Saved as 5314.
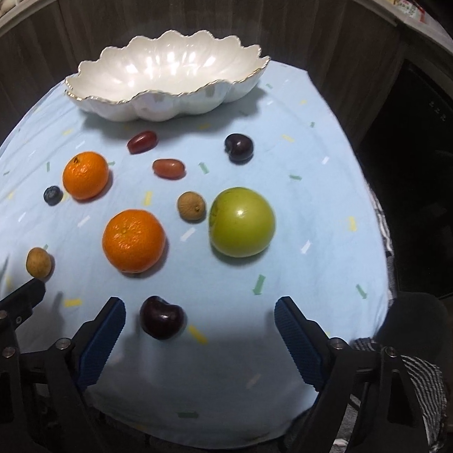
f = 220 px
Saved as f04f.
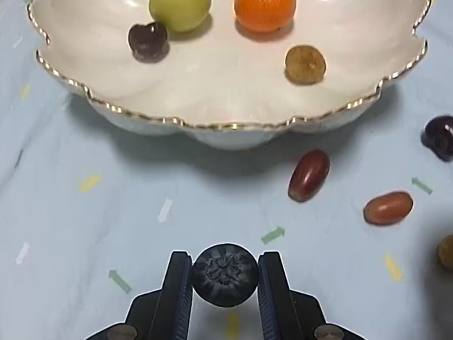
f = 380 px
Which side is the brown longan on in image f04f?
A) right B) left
A
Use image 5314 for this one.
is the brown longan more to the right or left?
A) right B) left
B
